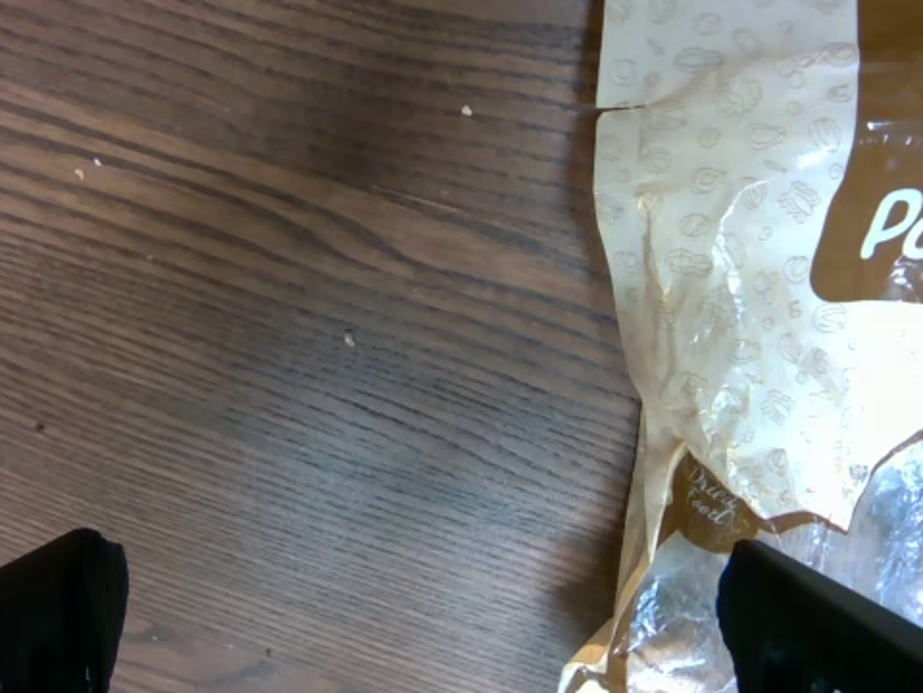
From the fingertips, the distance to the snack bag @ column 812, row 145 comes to 10.1 centimeters.
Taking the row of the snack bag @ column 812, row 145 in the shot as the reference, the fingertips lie below it.
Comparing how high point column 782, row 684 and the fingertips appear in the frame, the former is lower.
